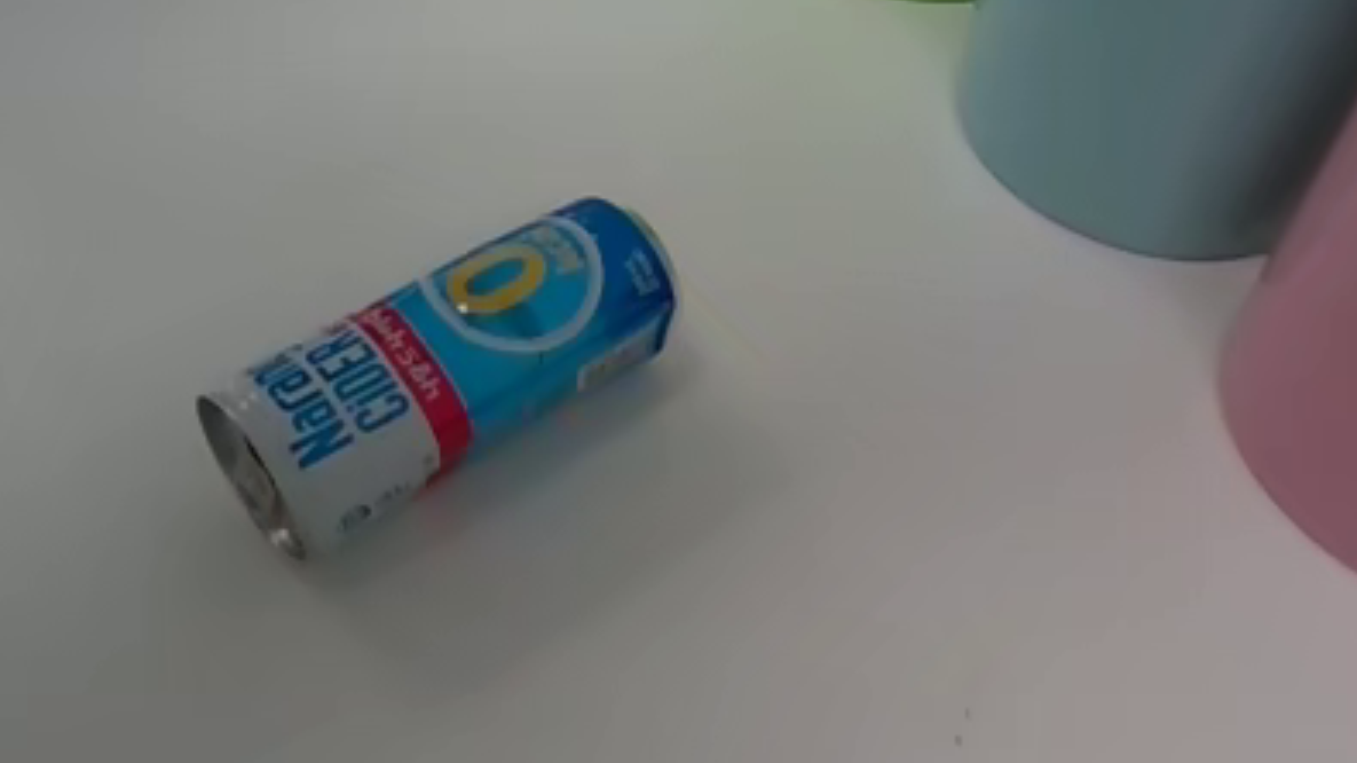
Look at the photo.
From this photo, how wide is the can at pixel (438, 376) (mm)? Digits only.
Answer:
49
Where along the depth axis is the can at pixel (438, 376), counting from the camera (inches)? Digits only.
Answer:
14.2
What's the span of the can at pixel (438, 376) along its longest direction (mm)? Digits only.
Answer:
138
